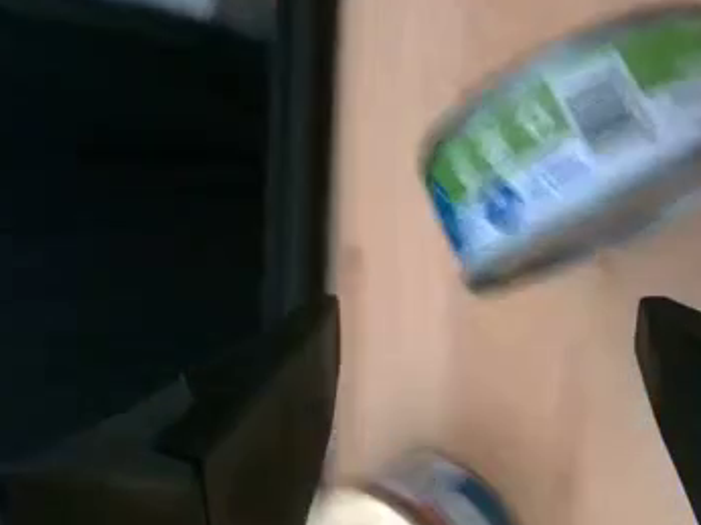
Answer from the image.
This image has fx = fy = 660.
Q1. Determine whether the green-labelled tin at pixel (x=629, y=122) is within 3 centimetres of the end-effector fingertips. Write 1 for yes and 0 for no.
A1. 0

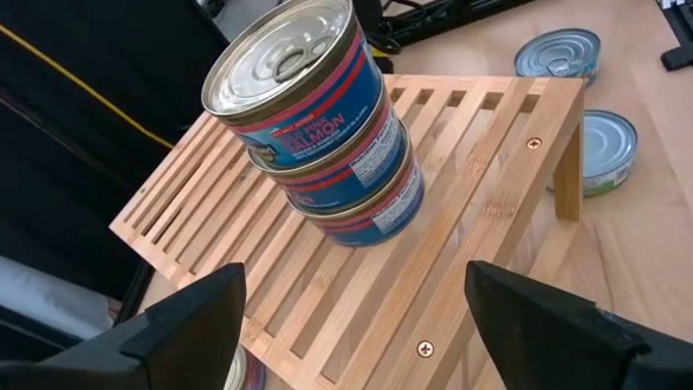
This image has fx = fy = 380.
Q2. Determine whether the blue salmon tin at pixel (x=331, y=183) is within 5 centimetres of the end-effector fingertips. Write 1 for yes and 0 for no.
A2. 0

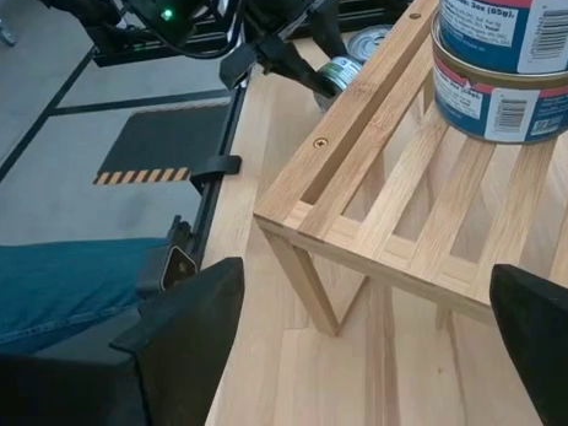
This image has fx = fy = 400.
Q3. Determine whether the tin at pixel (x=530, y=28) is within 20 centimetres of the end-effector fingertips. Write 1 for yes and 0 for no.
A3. 1

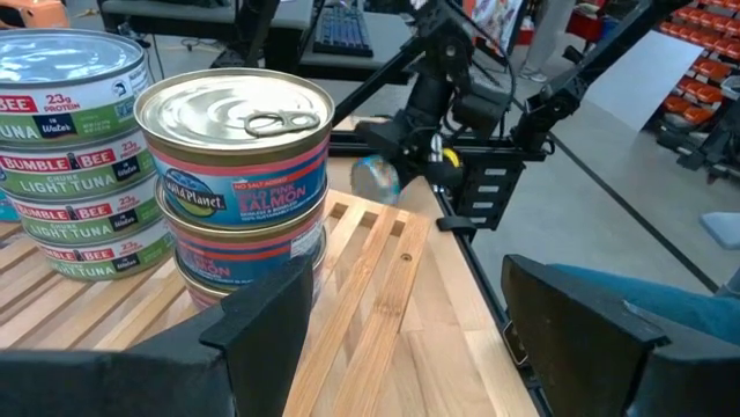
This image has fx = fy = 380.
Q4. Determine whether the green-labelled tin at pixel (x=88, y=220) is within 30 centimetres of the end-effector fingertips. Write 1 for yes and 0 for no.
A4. 1

